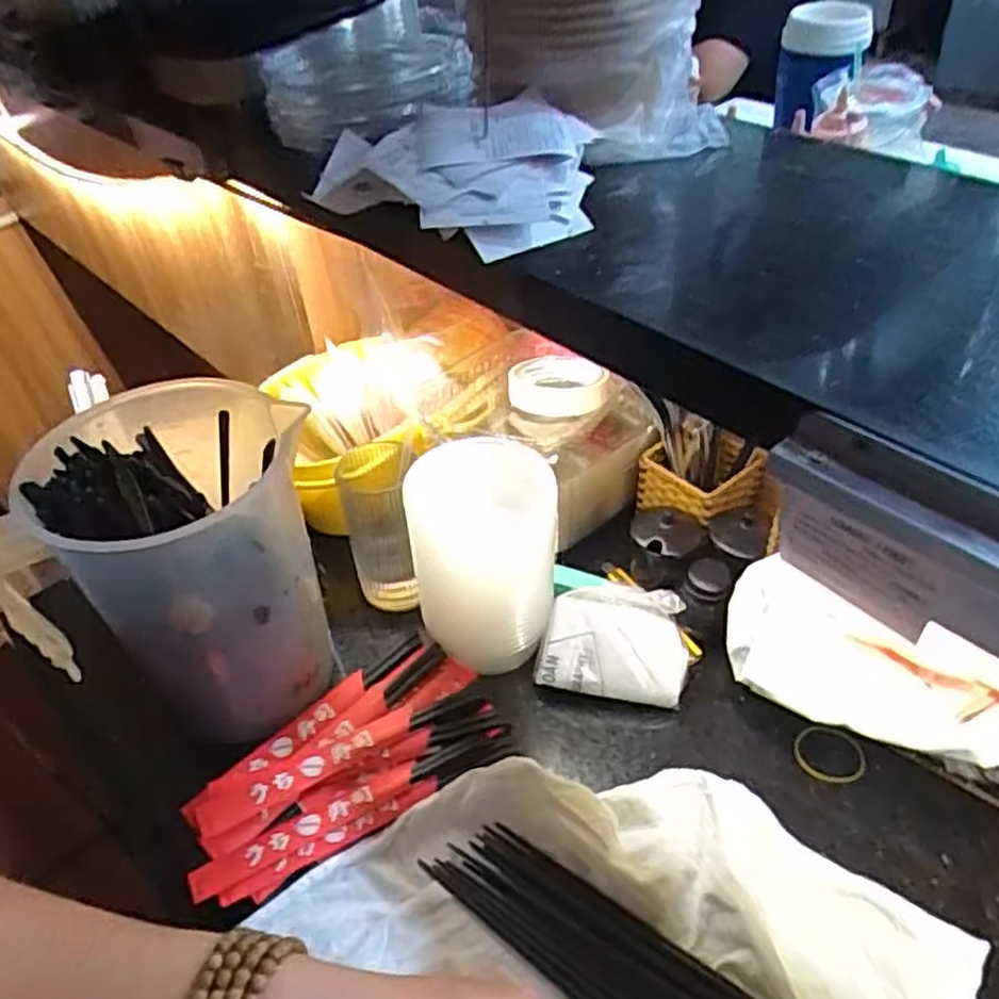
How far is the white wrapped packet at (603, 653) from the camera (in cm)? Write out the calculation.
Opposite edges: (541, 643), (689, 667)
Real size ≈ 11.9 cm
Size in pixels = √((689 - 541)² + (667 - 643)²) = 150 px
Focal length ≈ 800 px
Distance from the camera = focal length · real size / size in pixels = 800 · 11.9 / 150 = 63.5 cm
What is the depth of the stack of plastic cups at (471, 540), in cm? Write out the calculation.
Opposite edges: (480, 436), (480, 674)
Real size ≈ 18.5 cm
Size in pixels = 674 - 436 = 238 px
Distance from the camera = focal length · real size / size in pixels = 800 · 18.5 / 238 = 62.2 cm
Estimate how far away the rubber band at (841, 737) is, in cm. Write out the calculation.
Opposite edges: (792, 755), (865, 755)
Real size ≈ 5.3 cm
Size in pixels = 865 - 792 = 73 px
Distance from the camera = focal length · real size / size in pixels = 800 · 5.3 / 73 = 58.1 cm
